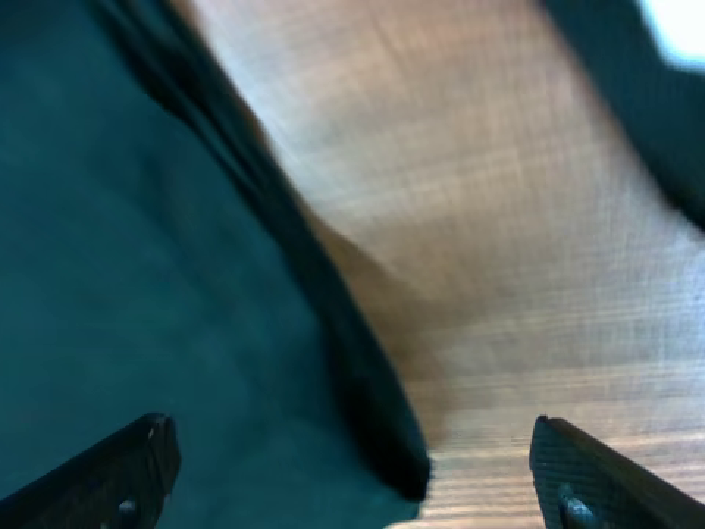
When you look at this photo, can you tell me which of the two, the spot at pixel 157,432 or the spot at pixel 495,328, is positioned farther away from the camera that took it? Answer: The spot at pixel 495,328.
What depth would a depth sensor at the camera report for the spot at pixel 613,229, in centimeters? Answer: 12.5cm.
how far away is the spot at pixel 341,378 from the camera in this shot
[centimeters] Answer: 16.1cm.
